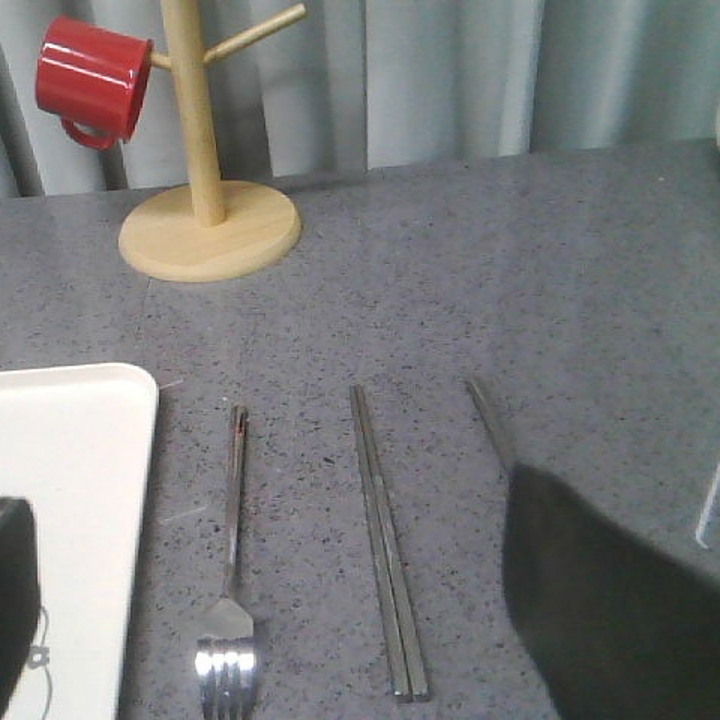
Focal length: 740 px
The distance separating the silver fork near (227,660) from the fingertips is 225 mm.
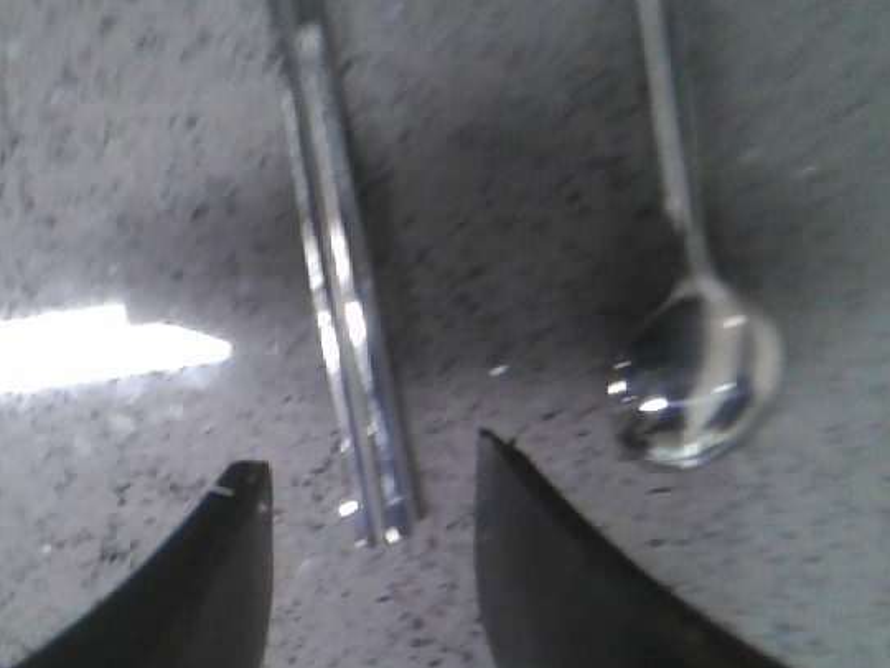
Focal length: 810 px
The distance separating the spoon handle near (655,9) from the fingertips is 123 mm.
